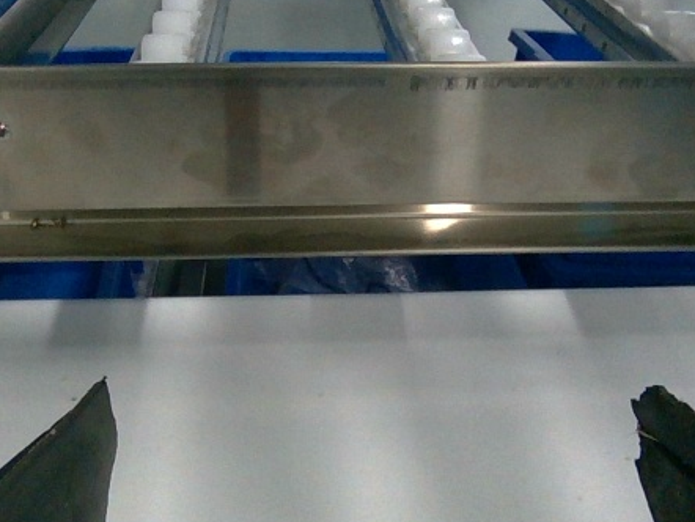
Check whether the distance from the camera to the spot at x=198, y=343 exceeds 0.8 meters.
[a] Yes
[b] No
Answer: b
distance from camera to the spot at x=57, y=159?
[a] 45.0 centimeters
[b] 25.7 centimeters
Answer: b
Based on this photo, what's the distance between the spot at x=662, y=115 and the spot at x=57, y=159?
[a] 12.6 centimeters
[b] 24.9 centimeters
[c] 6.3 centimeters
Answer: b
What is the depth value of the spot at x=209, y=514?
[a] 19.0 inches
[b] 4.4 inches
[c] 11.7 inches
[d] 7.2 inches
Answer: c
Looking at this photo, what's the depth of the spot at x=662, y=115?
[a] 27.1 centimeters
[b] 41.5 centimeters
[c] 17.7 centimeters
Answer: a
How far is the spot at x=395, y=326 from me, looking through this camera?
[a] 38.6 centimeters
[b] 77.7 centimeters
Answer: a
